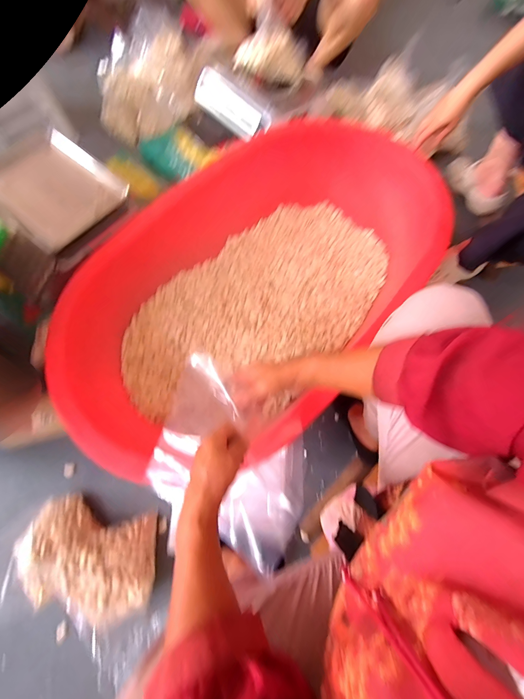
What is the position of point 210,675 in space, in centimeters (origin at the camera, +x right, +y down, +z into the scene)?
(-4.0, 25.1, 21.4)

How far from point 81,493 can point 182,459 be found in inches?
15.87

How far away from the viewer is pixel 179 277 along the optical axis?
802 mm

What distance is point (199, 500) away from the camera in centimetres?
29.7

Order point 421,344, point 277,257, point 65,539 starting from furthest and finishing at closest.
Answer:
point 277,257 > point 65,539 > point 421,344

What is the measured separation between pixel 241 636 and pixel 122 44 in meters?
1.547

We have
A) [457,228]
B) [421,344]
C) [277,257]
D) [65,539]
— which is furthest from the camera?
[457,228]

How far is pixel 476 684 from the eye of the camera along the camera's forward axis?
14.8 centimetres

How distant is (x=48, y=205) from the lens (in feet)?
2.131

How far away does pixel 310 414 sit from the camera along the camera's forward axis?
0.434 meters

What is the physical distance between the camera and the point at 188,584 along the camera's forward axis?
256 mm

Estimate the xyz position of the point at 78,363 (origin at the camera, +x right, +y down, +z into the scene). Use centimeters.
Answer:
(-38.1, 3.0, 57.7)

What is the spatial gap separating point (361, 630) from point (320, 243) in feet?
3.023

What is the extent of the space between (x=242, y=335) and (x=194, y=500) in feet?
1.693

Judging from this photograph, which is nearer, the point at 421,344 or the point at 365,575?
the point at 365,575

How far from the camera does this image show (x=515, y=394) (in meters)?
0.226

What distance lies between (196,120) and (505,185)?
0.980 metres

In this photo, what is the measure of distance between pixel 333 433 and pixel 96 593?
609 mm

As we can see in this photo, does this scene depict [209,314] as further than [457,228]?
No

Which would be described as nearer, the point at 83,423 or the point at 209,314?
the point at 83,423

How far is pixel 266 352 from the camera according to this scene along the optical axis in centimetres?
74.3

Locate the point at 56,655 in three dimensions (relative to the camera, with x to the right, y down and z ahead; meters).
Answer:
(-0.436, 0.649, 0.588)

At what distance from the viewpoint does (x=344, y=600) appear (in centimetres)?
25.7
